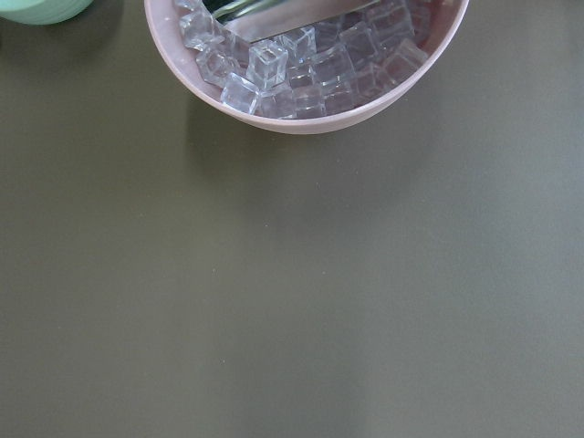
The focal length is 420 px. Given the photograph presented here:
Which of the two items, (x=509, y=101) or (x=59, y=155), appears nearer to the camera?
(x=509, y=101)

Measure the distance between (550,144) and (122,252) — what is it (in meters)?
0.340

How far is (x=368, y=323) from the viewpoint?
1.019ft

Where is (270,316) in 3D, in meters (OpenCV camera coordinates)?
(-0.017, 0.075, 0.321)

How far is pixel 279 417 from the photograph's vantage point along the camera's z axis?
1.017 ft

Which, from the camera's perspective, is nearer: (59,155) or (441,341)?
(441,341)

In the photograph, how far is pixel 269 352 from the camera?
0.317m

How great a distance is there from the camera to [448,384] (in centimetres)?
29.8

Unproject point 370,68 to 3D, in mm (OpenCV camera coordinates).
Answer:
(50, -97, 275)

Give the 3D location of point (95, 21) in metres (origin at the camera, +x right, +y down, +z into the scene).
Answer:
(-0.177, -0.176, 0.377)

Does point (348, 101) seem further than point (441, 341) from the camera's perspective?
No

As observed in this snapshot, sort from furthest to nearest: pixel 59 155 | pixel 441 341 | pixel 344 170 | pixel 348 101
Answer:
pixel 59 155, pixel 344 170, pixel 441 341, pixel 348 101

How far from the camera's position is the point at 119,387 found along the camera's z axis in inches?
12.96

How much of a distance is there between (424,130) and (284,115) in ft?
0.372

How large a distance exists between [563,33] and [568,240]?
0.520 ft

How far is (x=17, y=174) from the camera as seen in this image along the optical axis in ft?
1.202

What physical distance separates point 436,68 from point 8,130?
370 mm

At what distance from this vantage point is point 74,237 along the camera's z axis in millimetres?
351

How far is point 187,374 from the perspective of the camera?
0.323 m

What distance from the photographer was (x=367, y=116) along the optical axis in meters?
0.264

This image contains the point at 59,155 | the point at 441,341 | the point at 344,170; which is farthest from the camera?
the point at 59,155

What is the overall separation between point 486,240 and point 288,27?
0.204 m

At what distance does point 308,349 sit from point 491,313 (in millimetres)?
133
